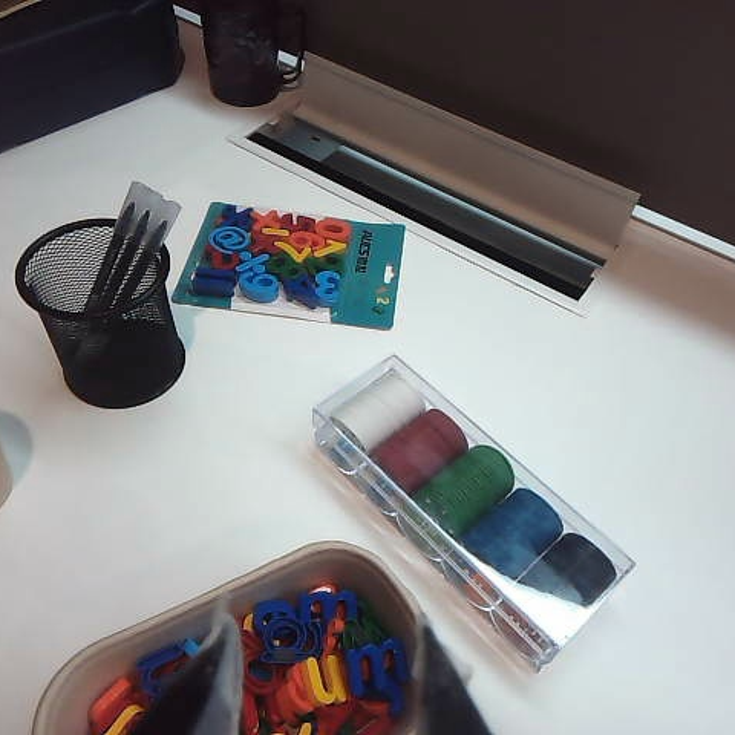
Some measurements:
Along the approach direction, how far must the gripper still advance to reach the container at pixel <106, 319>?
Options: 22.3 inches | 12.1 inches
12.1 inches
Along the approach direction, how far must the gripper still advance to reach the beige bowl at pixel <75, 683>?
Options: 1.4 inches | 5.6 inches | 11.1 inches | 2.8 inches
5.6 inches
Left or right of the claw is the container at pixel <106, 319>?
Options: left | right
left
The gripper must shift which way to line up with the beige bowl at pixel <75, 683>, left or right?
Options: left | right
left
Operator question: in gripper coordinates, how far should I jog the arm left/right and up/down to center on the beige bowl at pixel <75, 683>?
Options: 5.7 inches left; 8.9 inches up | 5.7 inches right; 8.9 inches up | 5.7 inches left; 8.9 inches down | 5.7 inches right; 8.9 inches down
5.7 inches left; 8.9 inches down
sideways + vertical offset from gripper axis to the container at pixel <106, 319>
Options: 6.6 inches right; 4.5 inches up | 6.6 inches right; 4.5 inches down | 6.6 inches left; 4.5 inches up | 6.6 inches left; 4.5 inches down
6.6 inches left; 4.5 inches down
